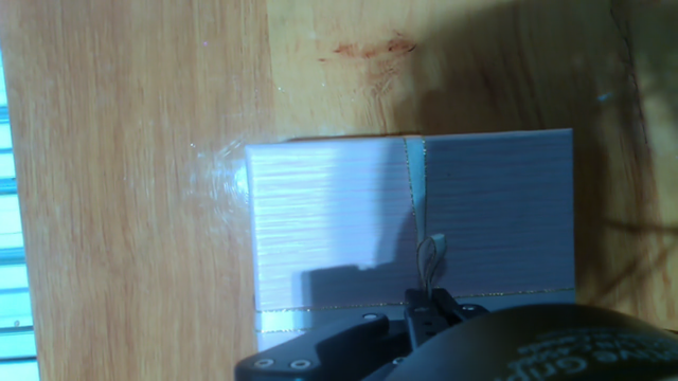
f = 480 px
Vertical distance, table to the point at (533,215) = 0.118 m
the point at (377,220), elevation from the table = 0.120 m
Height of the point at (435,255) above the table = 0.123 m
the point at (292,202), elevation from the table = 0.118 m
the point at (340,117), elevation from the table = 0.000 m
